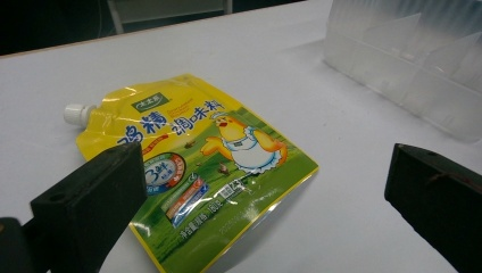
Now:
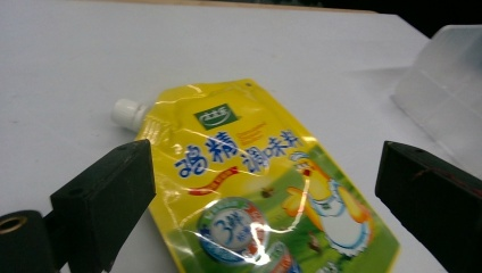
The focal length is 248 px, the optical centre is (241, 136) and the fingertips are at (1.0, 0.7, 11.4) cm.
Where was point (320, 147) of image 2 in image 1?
[244, 108]
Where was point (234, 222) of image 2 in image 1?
[161, 168]
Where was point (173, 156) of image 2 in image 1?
[115, 136]
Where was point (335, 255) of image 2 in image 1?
[241, 174]
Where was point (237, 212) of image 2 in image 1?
[163, 162]
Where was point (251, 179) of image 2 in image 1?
[178, 139]
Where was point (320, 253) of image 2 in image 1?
[227, 174]
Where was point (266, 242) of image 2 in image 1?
[183, 175]
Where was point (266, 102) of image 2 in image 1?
[198, 86]
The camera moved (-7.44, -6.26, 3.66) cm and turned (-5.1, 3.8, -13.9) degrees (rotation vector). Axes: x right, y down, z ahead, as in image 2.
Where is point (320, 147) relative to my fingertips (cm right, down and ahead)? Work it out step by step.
Same point in image 1: (244, 108)
Lens distortion: small
Without the rotation = (244, 108) rotated by (5.1, -3.8, 13.9) degrees = (237, 85)
Shift in x = 237 - 320 = -83 px
Pixels from centre = 237 - 241 = -4 px
Depth = (focal length * move right - pixels from centre * move ahead) / shift = (248 * (-7.44) - (-4) * 3.66) / (-83) = (-1845.12 - (-14.64)) / (-83) = -1830.48 / (-83) = 22.1 cm
Right of the camera = (x - centre x) * depth / focal length = (320 - 241) * 22.1 / 248 = 7.0 cm
Down from the camera = (y - centre y) * depth / focal length = (147 - 136) * 22.1 / 248 = 1.0 cm
From the fingertips = (right, down, depth) - fingertips = (7.0, 1.0, 22.1) - (1.0, 0.7, 11.4) = (6.0, 0.3, 10.7) cm
Would closing now pinch that exact spot? no
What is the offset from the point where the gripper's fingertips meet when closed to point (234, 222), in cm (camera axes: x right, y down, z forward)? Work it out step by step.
Same point in image 1: (161, 168)
Lens distortion: small
Without the rotation = (161, 168) rotated by (5.1, -3.8, 13.9) degrees = (140, 124)
Shift in y = 124 - 222 = -98 px
Pixels from centre = 124 - 136 = -12 px
Depth = (focal length * move down - pixels from centre * move ahead) / shift = (248 * (-6.26) - (-12) * 3.66) / (-98) = (-1552.48 - (-43.92)) / (-98) = -1508.56 / (-98) = 15.4 cm
Right of the camera = (x - centre x) * depth / focal length = (234 - 241) * 15.4 / 248 = -0.4 cm
Down from the camera = (y - centre y) * depth / focal length = (222 - 136) * 15.4 / 248 = 5.3 cm
From the fingertips = (right, down, depth) - fingertips = (-0.4, 5.3, 15.4) - (1.0, 0.7, 11.4) = (-1.4, 4.6, 4.0) cm
Would closing now pinch that exact spot? no
